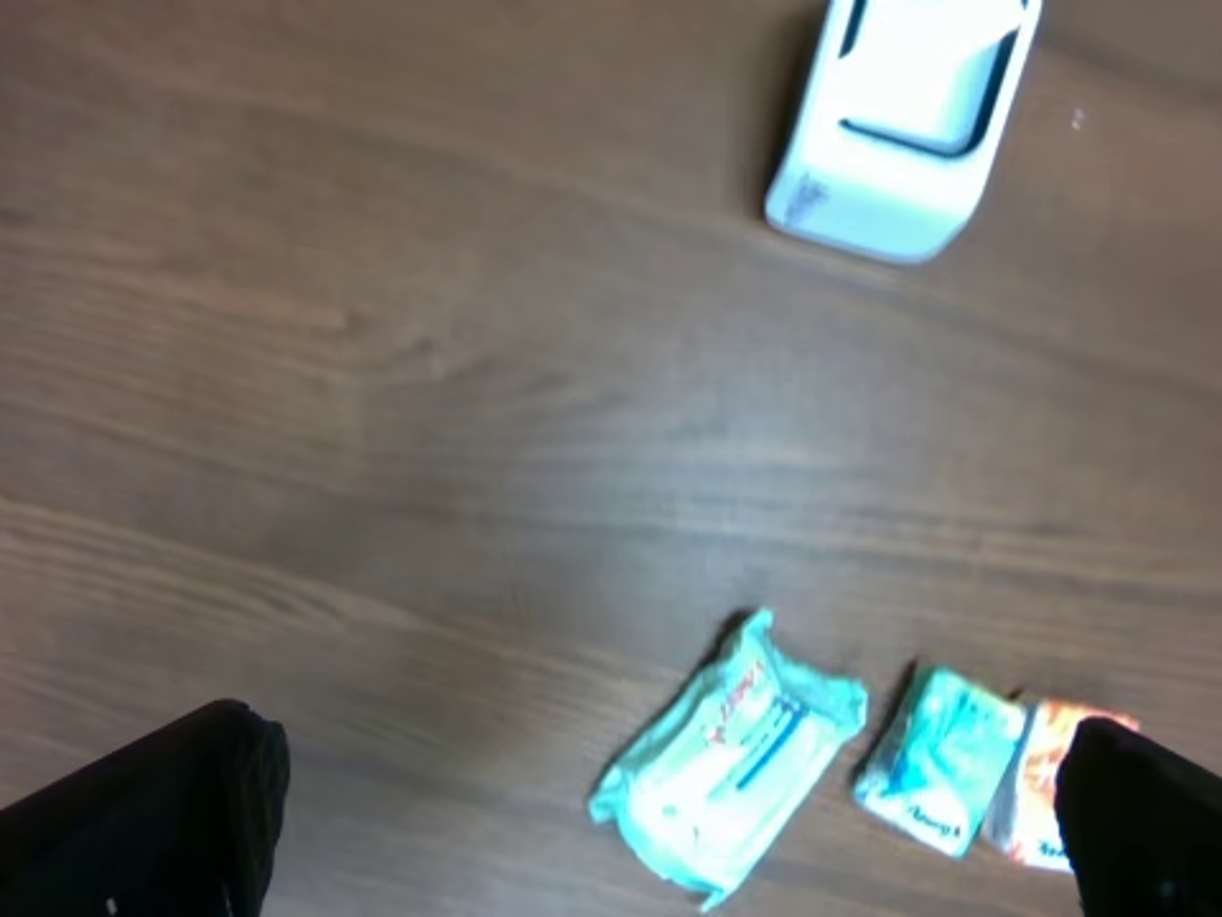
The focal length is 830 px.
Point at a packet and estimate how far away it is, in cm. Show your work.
Position in the image: (703, 788)
Edges: (646, 862), (801, 664)
Size in the image = sqrt((801 - 646)^2 + (862 - 664)^2) = 251 px
Real size ≈ 11.2 cm
Depth = focal length * real size / size in the image = 830 * 11.2 / 251 = 37.0 cm
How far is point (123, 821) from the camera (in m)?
0.07
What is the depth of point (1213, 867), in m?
0.07
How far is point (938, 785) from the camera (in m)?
0.37
